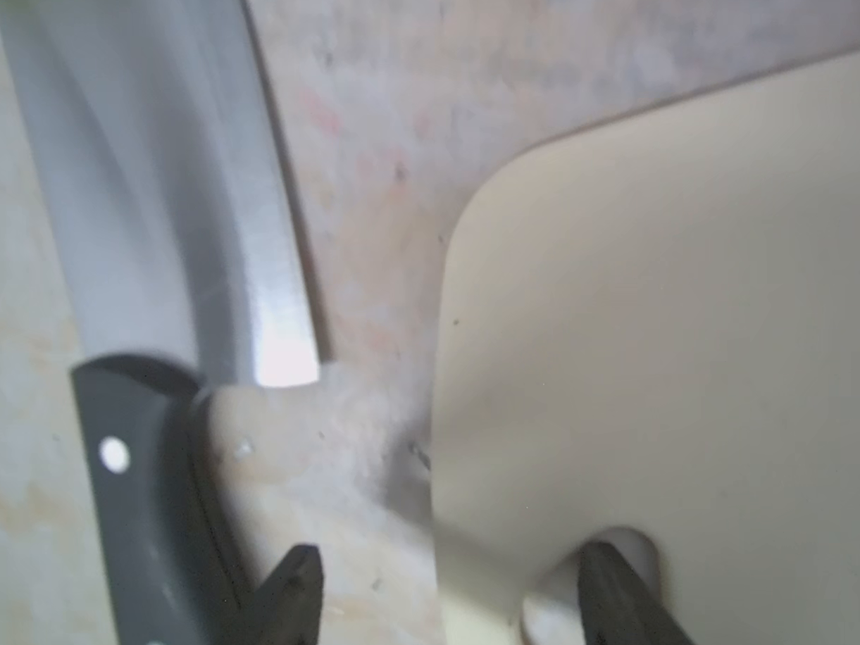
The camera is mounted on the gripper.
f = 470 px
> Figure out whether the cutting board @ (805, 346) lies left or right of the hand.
Right, I think.
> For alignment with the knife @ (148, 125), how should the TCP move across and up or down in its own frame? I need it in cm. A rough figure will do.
Go 7 centimeters left and 7 centimeters up.
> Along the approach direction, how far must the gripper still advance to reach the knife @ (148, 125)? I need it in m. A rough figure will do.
0.05 meters or so.
